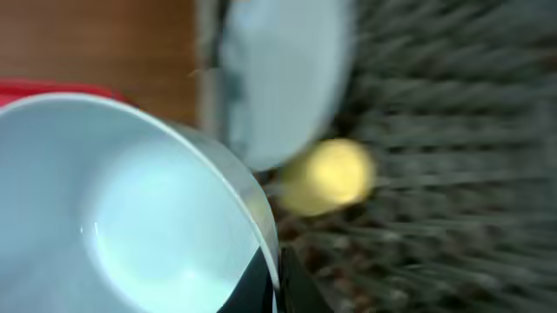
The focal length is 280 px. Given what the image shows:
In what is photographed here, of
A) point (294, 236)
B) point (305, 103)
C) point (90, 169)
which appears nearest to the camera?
point (90, 169)

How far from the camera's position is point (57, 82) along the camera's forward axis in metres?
0.306

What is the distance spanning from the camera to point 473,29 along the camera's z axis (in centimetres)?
39.2

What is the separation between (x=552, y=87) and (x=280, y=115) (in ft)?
1.448

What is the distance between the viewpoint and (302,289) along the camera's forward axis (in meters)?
0.063

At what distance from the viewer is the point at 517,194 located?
1.257 ft

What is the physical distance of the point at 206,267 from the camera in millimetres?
128

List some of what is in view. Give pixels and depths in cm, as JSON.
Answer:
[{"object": "small pale blue bowl", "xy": [114, 216], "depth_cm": 12.7}, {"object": "yellow cup", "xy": [326, 177], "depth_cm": 23.1}]

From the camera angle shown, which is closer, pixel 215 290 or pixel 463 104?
pixel 215 290

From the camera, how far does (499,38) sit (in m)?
0.398

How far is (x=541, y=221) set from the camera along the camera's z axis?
38.3cm

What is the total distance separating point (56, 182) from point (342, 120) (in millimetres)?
301

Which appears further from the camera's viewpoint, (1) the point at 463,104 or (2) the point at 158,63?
(1) the point at 463,104

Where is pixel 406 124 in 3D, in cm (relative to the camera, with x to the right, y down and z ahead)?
(17.2, -4.1, 37.0)

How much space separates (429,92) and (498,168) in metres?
0.141

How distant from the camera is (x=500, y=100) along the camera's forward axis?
1.305 ft

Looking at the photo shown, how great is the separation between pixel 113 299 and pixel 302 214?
211 millimetres

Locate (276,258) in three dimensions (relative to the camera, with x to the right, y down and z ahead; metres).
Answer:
(0.000, 0.029, 0.078)
